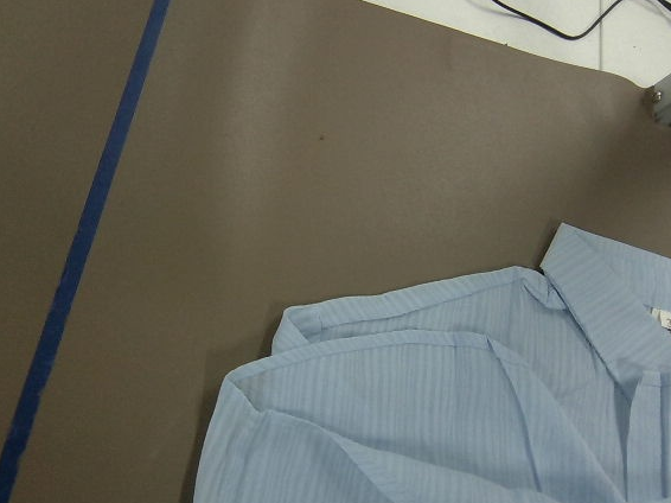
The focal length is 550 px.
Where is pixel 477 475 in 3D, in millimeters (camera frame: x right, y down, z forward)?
(81, 128, 318)

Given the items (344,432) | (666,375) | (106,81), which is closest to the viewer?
(344,432)

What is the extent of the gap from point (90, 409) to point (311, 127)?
208mm

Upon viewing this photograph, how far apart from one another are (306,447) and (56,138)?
224 millimetres

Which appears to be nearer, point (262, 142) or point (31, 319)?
point (31, 319)

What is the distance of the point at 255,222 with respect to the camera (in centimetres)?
32.7

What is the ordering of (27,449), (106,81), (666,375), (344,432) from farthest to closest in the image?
(666,375) > (106,81) > (344,432) > (27,449)

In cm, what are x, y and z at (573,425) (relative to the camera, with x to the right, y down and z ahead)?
(14.5, 10.6, 34.2)

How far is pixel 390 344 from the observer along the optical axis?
327 millimetres

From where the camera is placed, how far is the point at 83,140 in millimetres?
314

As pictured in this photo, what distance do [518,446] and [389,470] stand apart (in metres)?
0.08

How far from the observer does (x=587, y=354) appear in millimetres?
358

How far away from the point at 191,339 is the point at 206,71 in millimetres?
169

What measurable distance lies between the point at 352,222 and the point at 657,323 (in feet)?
0.72

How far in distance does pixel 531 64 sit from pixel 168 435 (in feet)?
1.16

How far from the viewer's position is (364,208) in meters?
0.35

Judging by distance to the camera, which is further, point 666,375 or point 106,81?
point 666,375

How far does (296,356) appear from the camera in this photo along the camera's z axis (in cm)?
31.0

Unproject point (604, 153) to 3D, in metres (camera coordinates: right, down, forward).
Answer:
(0.196, -0.071, 0.407)

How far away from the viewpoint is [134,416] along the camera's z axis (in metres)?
0.28

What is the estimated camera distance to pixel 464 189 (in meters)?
0.37

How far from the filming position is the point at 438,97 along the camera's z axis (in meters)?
0.39
